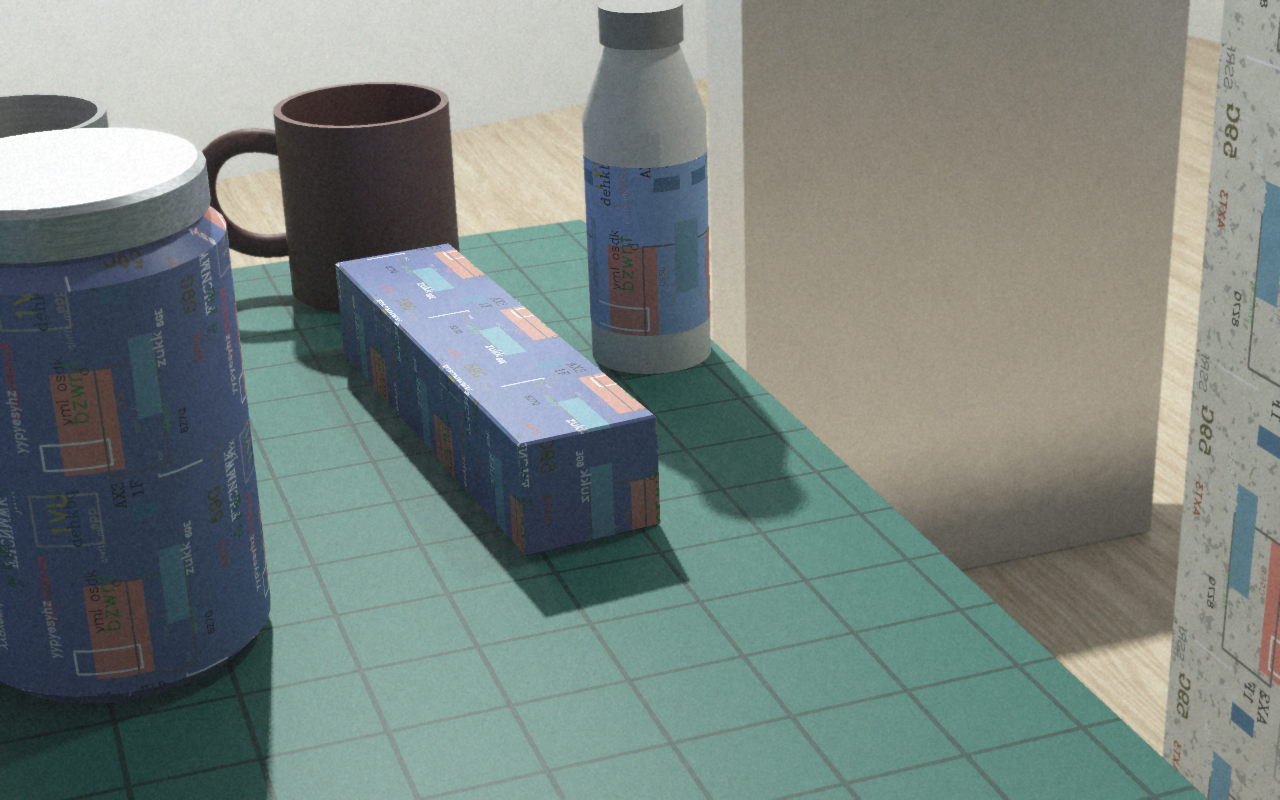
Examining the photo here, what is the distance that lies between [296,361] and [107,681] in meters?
0.248

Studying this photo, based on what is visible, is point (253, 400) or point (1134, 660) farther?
point (1134, 660)

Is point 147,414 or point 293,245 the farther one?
point 293,245

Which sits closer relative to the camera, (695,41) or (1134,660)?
(1134,660)

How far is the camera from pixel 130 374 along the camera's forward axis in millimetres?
509

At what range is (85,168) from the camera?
0.521m

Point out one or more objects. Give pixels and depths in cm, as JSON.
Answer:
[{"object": "box", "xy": [501, 399], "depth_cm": 63.3}]

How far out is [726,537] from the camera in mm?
624

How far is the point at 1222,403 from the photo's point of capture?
1058 millimetres

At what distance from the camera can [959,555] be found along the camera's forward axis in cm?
216.5

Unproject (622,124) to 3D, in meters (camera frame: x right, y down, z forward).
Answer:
(-0.006, -0.096, 0.711)

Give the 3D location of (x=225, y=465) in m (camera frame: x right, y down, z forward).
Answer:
(-0.110, 0.017, 0.540)

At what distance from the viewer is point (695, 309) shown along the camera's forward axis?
29.27 inches

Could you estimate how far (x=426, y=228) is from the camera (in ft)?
2.659

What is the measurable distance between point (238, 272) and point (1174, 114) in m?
1.404

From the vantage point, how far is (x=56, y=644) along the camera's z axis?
1.748 ft

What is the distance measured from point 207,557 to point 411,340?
16.1 cm

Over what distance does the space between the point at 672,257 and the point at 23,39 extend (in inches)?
111.58
